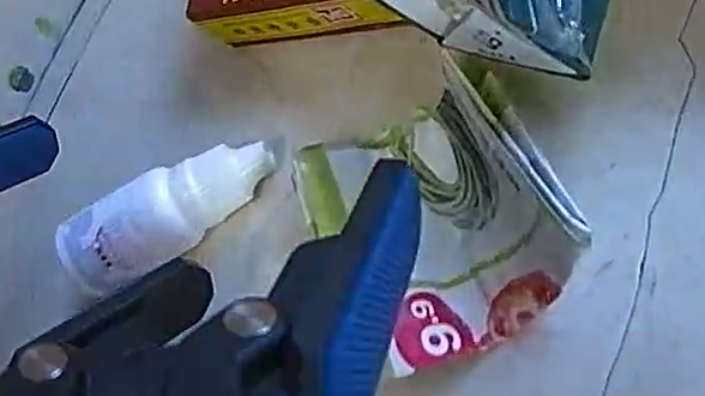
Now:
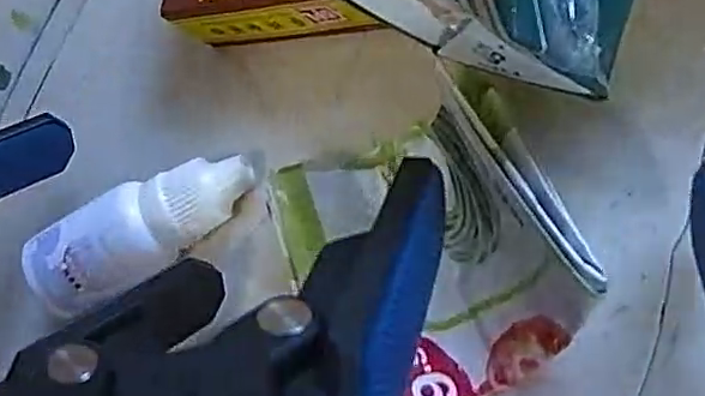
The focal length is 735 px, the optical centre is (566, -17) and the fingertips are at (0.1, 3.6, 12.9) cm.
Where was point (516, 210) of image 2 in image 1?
[513, 175]
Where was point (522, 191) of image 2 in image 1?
[518, 158]
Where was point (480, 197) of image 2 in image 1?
[479, 169]
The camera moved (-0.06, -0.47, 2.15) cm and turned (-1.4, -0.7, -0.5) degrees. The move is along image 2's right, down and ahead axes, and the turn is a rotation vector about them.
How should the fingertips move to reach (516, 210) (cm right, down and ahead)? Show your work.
Same point in image 1: (513, 175)
Lens distortion: small
Without the rotation = (513, 175) rotated by (1.4, 0.7, 0.5) degrees = (521, 155)
Disparity in y = 155 − 210 = -55 px
Pixels from centre = 155 − (-17) = 172 px
Depth = (focal length × move down − pixels from centre × move ahead) / disparity = (735 × (-0.47) − 172 × 2.15) / (-55) = (-345.45 − 369.8) / (-55) = -715.25 / (-55) = 13.0 cm
Right of the camera ≈ -0.9 cm
Down from the camera ≈ 4.2 cm
From the fingertips = (right, down, depth) − fingertips = (-0.9, 4.2, 13.0) − (0.1, 3.6, 12.9) = (-1.0, 0.6, 0.1) cm
Is that point where the fingertips would close? yes
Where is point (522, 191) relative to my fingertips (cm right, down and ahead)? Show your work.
Same point in image 1: (518, 158)
Lens distortion: small
Without the rotation = (518, 158) rotated by (1.4, 0.7, 0.5) degrees = (526, 139)
Disparity in y = 139 − 191 = -52 px
Pixels from centre = 139 − (-17) = 156 px
Depth = (focal length × move down − pixels from centre × move ahead) / disparity = (735 × (-0.47) − 156 × 2.15) / (-52) = (-345.45 − 335.4) / (-52) = -680.85 / (-52) = 13.1 cm
Right of the camera = (x − centre x) × depth / focal length = (522 − 566) × 13.1 / 735 = -0.8 cm
Down from the camera = (y − centre y) × depth / focal length = (191 − (-17)) × 13.1 / 735 = 3.7 cm
From the fingertips = (right, down, depth) − fingertips = (-0.8, 3.7, 13.1) − (0.1, 3.6, 12.9) = (-0.9, 0.1, 0.2) cm
Is that point where the fingertips would close? yes
